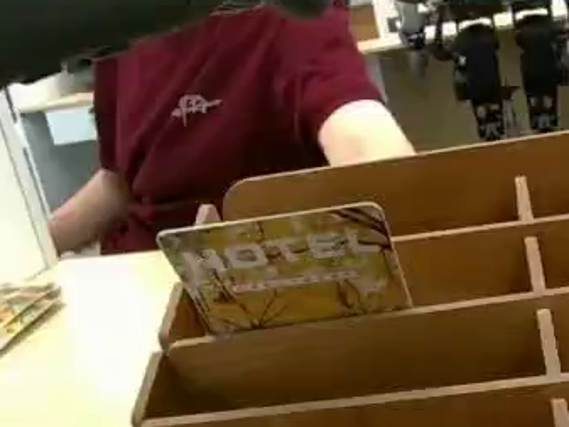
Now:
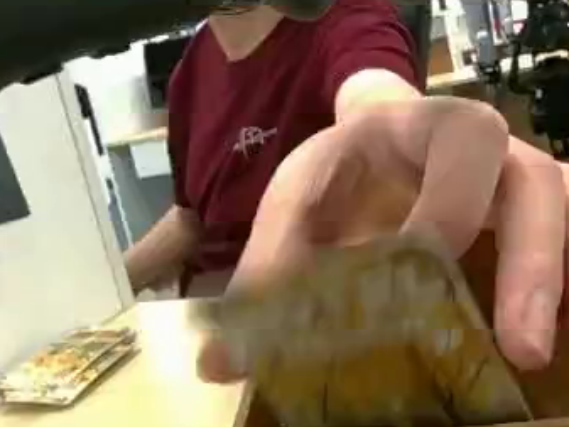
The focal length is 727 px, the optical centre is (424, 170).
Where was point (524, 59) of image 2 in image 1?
[447, 27]
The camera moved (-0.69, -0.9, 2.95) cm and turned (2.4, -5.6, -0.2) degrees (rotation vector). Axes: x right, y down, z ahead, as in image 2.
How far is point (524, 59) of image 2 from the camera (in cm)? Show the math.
Same point in image 1: (447, 27)
Lens distortion: small
Corrected for the turn = (447, 27) rotated by (-2.4, 5.6, 0.2) degrees = (519, 58)
Disparity in x = 519 − 524 = -5 px, too small to triangulate
Estimated depth ≈ 197.1 cm
